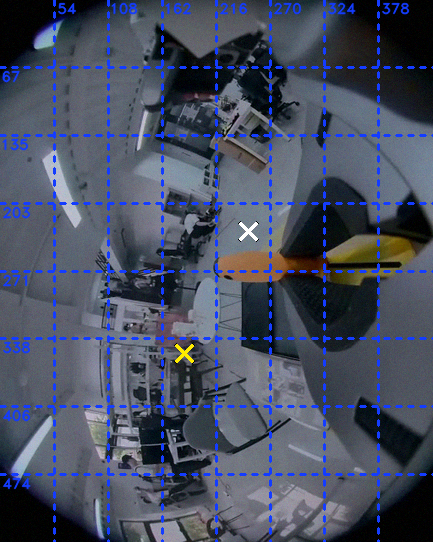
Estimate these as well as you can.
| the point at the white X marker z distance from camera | 1.81 meters |
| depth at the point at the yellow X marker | 2.34 meters |
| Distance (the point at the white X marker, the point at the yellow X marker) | 2.64 meters |
